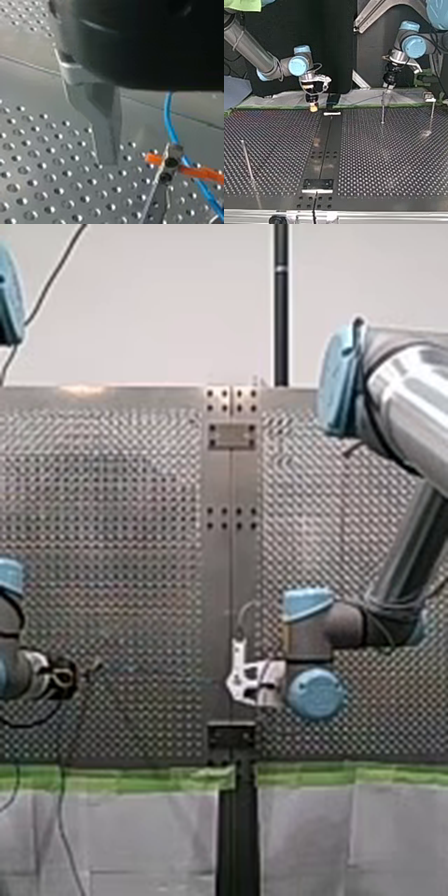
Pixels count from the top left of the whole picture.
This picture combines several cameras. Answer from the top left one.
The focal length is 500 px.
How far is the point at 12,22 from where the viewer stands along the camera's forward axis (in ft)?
1.836

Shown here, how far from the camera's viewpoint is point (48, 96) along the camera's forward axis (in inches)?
18.26

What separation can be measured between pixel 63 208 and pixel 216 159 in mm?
155

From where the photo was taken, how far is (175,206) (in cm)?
38.3

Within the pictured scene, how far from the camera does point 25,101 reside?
0.450m

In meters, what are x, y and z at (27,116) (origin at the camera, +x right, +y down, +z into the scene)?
(-0.071, 0.004, 0.435)

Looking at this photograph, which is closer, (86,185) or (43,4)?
(86,185)

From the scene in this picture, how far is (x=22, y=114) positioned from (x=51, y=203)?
10.2cm

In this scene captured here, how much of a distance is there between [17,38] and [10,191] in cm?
21.5

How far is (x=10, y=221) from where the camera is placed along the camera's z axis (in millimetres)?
344

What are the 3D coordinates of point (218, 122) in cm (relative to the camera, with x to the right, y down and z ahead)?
(10.5, 1.1, 49.0)

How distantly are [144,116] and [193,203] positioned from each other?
0.113m

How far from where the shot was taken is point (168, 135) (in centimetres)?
45.5

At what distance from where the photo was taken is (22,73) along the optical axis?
0.484 meters

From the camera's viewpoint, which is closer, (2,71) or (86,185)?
(86,185)

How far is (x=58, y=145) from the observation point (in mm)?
412
